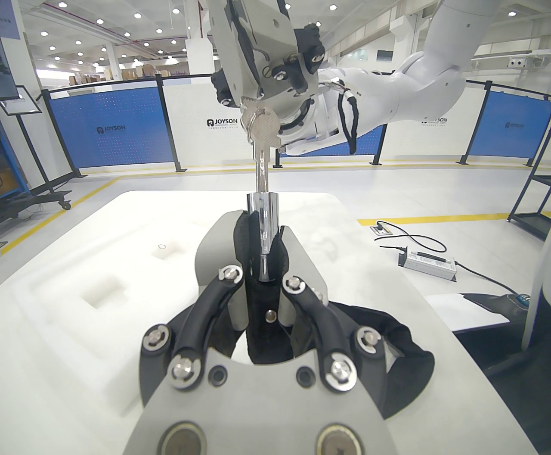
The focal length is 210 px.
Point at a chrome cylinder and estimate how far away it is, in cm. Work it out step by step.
Location: (263, 206)
Endpoints: (262, 192), (264, 281)
Apparent size = √((264 - 262)² + (281 - 192)²) = 89 px
True size ≈ 5.0 cm
Distance = focal length × true size / apparent size = 210 × 5.0 / 89 = 11.8 cm
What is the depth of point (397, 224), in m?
1.58
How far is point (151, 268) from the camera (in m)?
0.26
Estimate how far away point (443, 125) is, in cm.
271.9
